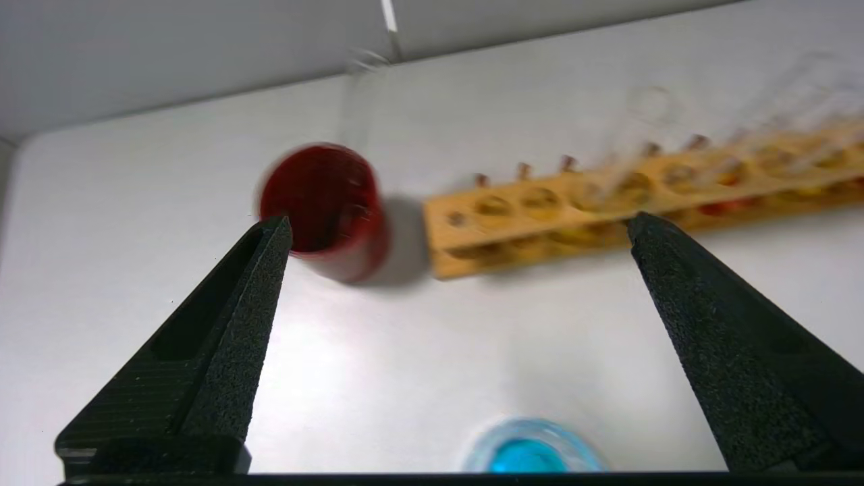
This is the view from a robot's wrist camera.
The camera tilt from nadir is 19°.
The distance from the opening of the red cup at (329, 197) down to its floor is 8.7 centimeters.
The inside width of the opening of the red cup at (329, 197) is 7.5 centimeters.
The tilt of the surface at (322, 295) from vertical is 90°.
